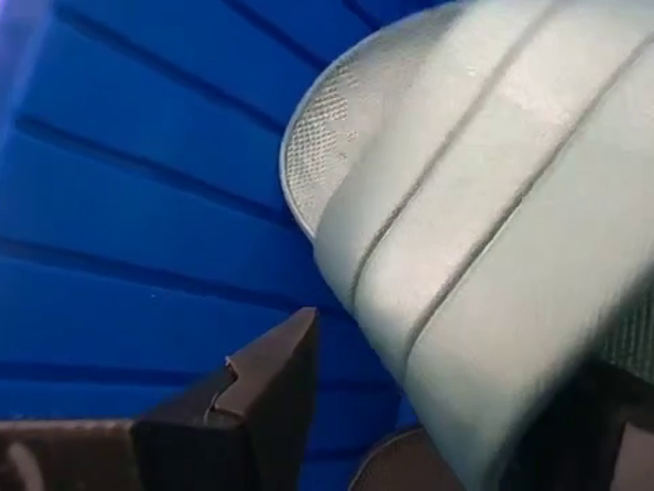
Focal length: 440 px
Looking from the camera, how much further away is the spot at (221, 278) than the spot at (157, 55)? (in millimetres) Leave out the unit.
24
Tell me the distance between the spot at (504, 306) and the spot at (221, 278). (in millimetres) Leave out the unit.
95
Identify the one closer to the camera: the spot at (158, 56) or the spot at (224, 262).
spot at (158, 56)
Quick one: depth of the spot at (363, 448)? (in millimetres) Leave out the unit.
212
Between the spot at (221, 124) and the spot at (157, 55), what's the distance? (in millimetres) Leave out the unit.
24
Depth to the spot at (504, 306), please. (in millimetres) Leave out the unit.
72
What's the z-distance of the spot at (221, 124) from the camera? (in millimetres) Leave out the unit.
133
